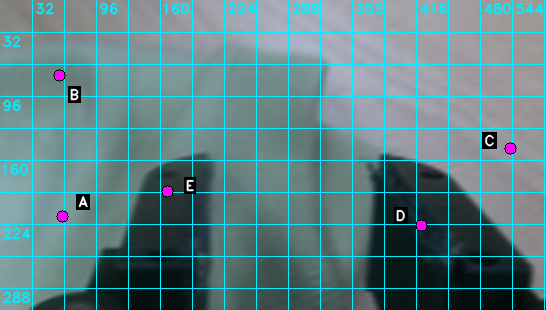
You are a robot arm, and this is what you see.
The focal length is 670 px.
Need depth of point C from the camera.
5.5 inches
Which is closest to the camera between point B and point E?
Point E
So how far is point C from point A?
3.5 inches
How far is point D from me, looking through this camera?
3.2 inches
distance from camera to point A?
4.5 inches
